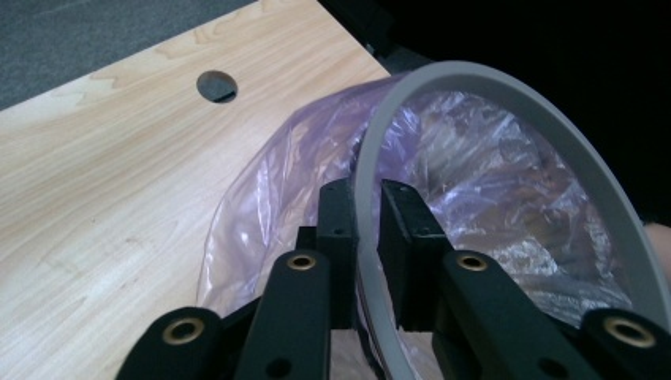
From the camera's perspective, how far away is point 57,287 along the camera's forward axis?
11.46 inches

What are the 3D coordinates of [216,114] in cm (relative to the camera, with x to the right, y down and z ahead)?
(-14.3, -9.0, 41.1)

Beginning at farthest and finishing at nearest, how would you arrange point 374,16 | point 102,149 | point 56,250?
point 374,16 → point 102,149 → point 56,250

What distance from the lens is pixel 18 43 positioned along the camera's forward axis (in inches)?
38.95

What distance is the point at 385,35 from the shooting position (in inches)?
53.32

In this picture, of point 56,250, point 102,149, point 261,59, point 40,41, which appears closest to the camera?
point 56,250

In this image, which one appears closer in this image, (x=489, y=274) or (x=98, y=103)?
(x=489, y=274)

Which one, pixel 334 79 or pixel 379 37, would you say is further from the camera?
pixel 379 37

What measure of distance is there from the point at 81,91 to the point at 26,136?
0.231 ft

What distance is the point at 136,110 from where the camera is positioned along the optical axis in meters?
0.376

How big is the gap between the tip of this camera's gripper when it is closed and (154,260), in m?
0.287

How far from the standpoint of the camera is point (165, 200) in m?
0.352

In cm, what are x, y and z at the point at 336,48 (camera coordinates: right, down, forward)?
(0.1, -22.1, 53.5)

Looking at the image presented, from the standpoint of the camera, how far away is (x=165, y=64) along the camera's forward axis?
41.0 cm

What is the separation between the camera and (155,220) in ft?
1.119

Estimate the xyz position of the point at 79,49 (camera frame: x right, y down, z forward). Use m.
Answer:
(-0.790, -0.434, 1.053)

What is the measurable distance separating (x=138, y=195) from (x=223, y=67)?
198 mm

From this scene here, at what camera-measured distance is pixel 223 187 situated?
1.251 ft

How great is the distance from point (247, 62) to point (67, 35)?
0.979 m

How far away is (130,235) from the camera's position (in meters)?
0.327

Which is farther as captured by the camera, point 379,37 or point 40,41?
point 379,37

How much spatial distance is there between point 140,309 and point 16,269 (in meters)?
0.102

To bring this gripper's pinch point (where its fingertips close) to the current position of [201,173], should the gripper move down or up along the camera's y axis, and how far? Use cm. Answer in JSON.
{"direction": "up", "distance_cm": 2.6}

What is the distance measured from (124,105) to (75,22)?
1.024 meters

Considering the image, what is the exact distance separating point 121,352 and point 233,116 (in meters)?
0.269

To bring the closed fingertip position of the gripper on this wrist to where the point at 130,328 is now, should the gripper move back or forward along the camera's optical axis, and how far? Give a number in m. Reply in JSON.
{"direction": "forward", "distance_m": 0.186}

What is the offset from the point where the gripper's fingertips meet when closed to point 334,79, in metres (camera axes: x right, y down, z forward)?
(-0.011, -0.171, 0.395)
